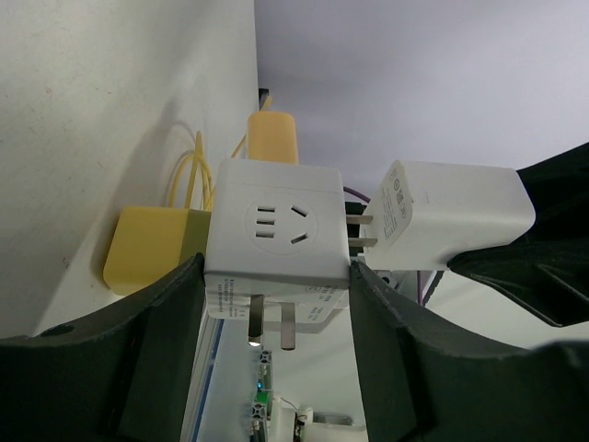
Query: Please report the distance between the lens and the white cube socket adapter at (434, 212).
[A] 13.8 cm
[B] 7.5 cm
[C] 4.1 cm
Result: [A]
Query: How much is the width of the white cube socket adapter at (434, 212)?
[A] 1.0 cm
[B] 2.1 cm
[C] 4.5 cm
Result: [C]
